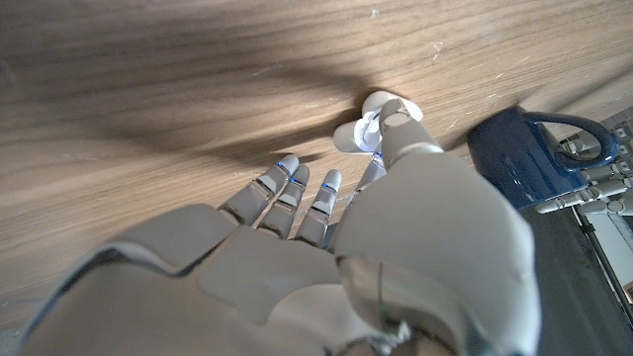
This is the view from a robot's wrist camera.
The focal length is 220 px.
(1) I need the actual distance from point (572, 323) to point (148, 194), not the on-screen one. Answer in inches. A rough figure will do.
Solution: 46 inches
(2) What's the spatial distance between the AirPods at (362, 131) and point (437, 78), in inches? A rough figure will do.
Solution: 3 inches
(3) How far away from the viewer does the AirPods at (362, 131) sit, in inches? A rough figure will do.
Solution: 6 inches
